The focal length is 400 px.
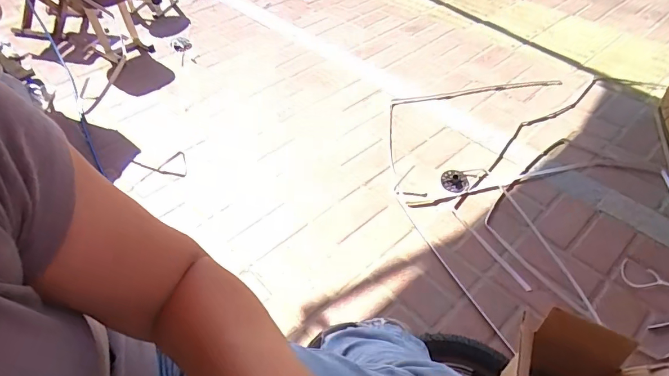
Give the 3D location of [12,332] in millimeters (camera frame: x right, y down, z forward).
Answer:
(-148, 66, 182)

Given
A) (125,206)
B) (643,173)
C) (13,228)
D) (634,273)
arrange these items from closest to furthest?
(13,228)
(125,206)
(634,273)
(643,173)

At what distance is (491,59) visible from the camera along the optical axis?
4.841 ft

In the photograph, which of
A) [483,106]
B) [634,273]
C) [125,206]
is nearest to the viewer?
[125,206]

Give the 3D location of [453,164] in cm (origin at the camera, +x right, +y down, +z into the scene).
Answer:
(34.4, -6.9, 115.2)

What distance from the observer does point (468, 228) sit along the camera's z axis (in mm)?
1022

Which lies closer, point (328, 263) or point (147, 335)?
point (147, 335)

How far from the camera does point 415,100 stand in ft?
4.450

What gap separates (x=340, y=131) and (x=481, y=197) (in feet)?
1.737

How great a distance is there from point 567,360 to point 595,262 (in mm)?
479

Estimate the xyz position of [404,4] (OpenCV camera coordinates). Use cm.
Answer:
(28.0, -73.7, 159.7)

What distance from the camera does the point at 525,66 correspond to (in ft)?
4.683

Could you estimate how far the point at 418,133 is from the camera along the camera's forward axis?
123.3 centimetres

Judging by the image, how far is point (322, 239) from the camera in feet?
3.476

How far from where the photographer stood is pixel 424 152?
119.1 centimetres

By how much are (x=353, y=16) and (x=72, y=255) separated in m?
1.639

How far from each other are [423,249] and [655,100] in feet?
3.201

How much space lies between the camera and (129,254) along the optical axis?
29.7cm

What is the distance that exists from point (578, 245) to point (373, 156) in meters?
0.577

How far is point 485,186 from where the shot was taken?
1109mm

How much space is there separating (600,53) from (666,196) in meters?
0.724

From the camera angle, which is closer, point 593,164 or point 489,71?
point 593,164

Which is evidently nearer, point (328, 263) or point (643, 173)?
point (328, 263)
